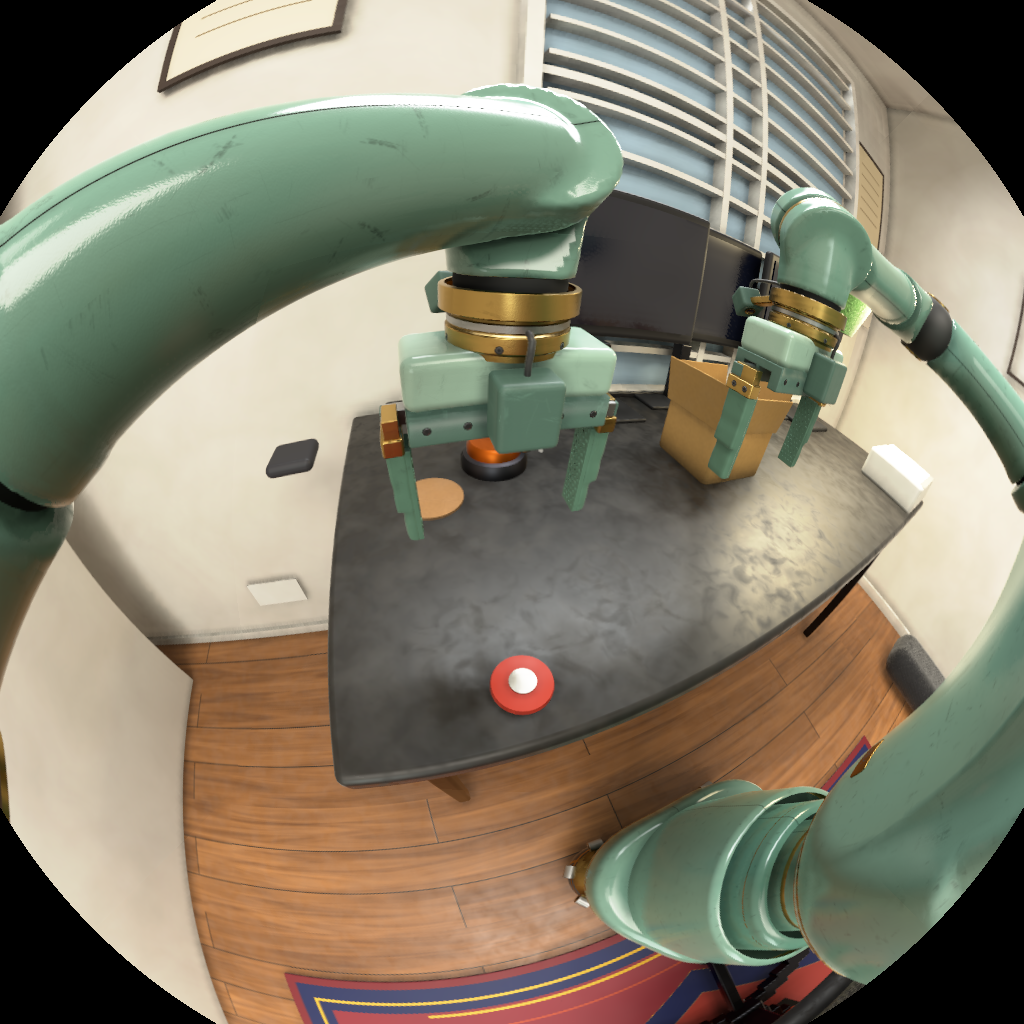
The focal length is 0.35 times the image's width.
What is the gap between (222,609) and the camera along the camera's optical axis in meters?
0.902

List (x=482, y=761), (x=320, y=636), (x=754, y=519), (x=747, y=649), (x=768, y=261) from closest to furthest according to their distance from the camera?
(x=482, y=761) < (x=747, y=649) < (x=754, y=519) < (x=768, y=261) < (x=320, y=636)

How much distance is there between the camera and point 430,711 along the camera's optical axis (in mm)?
261

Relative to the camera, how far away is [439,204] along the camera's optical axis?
0.069 meters

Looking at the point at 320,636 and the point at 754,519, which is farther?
the point at 320,636

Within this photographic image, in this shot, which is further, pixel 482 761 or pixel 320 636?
pixel 320 636

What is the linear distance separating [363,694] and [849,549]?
0.742 metres

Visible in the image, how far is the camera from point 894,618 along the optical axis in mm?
1017

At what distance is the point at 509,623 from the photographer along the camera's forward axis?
1.098 feet

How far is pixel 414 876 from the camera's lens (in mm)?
524

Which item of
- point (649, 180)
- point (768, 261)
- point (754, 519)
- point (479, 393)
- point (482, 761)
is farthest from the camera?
point (768, 261)

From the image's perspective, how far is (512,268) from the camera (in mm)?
123

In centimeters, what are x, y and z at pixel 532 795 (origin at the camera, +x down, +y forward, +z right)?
(74.6, 73.0, 5.4)

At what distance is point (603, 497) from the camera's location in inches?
19.60

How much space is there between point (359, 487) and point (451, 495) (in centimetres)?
14.5

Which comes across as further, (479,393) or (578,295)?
(479,393)

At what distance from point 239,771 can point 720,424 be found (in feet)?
4.450

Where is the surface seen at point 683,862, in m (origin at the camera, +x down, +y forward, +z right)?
(0.532, 0.305, 0.260)

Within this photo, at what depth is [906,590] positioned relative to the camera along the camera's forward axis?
973 millimetres

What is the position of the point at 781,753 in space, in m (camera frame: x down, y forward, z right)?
(0.786, 0.730, 0.877)

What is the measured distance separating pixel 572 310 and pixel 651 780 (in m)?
1.097

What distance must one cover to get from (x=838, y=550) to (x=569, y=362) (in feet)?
1.963

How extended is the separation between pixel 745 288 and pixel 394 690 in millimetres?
494
